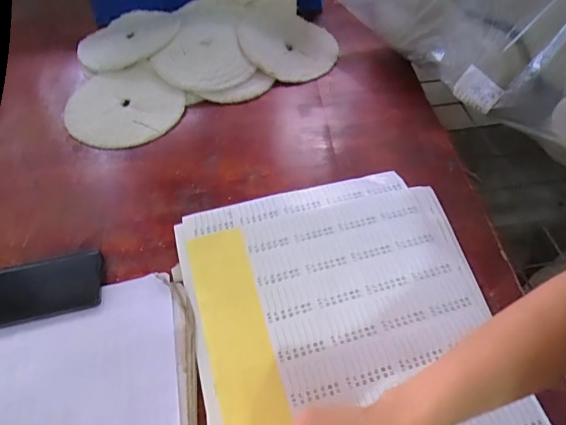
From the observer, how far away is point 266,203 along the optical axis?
55.5 centimetres

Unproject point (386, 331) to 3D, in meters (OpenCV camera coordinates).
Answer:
(0.116, 0.133, 0.451)

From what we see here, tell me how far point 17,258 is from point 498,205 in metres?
1.726

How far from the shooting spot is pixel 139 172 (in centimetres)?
59.7

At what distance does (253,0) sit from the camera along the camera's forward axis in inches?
31.76

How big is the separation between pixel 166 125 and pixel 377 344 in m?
0.454

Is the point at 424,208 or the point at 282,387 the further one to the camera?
the point at 424,208

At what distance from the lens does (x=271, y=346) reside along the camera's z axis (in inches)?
17.26

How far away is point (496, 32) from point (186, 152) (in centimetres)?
50.6

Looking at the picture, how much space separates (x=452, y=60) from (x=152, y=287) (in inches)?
22.55

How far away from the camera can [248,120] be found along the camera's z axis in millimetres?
660

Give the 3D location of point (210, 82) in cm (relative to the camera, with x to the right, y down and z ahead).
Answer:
(-12.6, -22.5, 69.7)

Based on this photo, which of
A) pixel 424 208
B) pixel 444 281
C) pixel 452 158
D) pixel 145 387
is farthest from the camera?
pixel 452 158

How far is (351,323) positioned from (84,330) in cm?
29.4

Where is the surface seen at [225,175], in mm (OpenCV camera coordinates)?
(-86, -55, 600)

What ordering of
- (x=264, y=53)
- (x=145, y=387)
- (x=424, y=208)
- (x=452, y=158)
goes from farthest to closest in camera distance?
1. (x=264, y=53)
2. (x=452, y=158)
3. (x=424, y=208)
4. (x=145, y=387)

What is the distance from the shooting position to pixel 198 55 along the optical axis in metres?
0.716

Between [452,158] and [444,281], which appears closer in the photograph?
[444,281]

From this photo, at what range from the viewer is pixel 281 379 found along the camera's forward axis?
41.8 cm

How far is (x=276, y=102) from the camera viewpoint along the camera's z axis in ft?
2.280

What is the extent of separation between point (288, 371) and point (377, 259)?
0.577 ft

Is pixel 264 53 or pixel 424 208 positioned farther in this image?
pixel 264 53

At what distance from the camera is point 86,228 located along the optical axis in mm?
535
